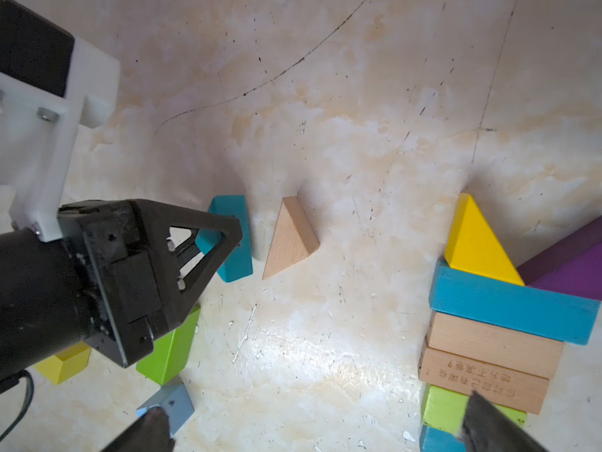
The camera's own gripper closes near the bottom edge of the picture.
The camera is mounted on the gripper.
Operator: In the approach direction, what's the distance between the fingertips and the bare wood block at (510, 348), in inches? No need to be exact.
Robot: 3
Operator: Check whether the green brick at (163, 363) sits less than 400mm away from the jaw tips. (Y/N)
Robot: Y
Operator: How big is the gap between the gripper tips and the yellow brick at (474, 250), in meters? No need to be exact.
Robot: 0.13
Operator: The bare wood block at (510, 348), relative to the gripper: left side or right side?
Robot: right
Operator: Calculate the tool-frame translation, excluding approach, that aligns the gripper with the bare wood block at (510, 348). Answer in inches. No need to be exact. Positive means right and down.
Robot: [5, 2]
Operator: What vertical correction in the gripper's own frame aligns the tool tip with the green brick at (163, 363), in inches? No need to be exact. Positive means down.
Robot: 4
